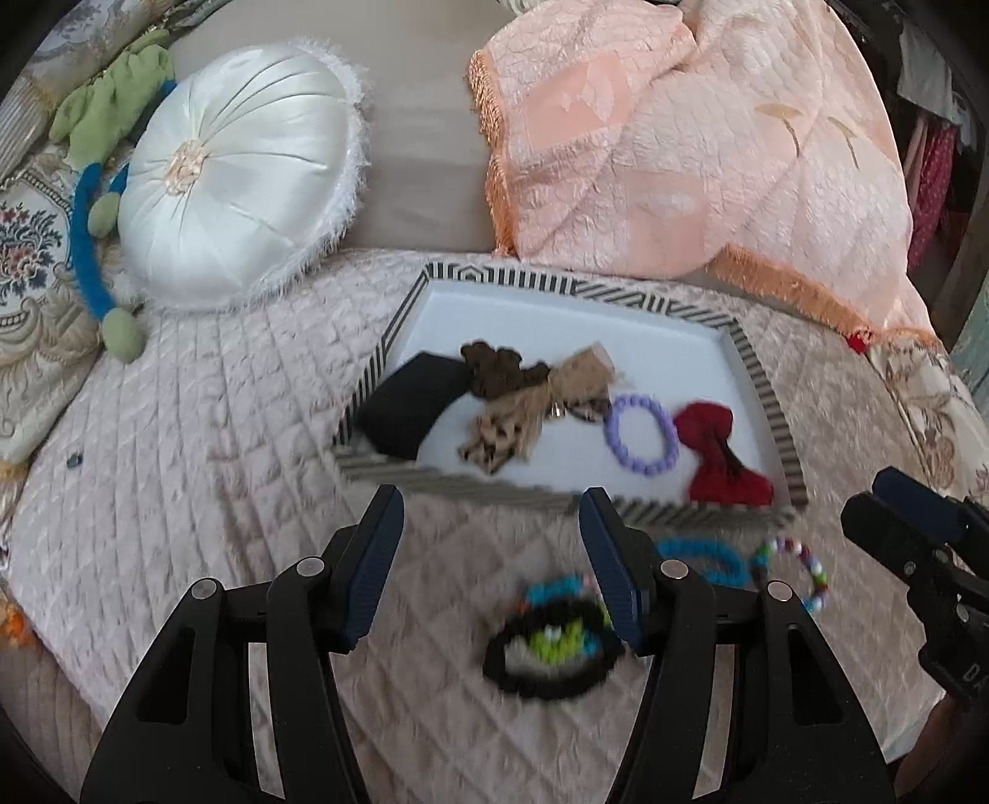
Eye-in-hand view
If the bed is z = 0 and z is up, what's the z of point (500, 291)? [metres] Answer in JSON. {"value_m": 0.016}
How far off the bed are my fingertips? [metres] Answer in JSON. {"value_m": 0.094}
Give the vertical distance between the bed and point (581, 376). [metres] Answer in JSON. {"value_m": 0.031}
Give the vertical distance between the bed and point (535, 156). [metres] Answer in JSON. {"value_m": 0.138}
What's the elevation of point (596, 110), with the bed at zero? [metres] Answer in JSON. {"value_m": 0.204}
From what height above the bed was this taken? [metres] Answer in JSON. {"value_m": 0.214}
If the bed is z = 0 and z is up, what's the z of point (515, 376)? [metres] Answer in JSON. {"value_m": 0.022}
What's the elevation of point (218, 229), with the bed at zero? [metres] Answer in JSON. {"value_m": 0.103}
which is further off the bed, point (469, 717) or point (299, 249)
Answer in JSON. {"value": "point (299, 249)"}
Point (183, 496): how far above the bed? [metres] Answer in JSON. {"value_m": 0.000}
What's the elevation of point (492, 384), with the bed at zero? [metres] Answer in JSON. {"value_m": 0.020}
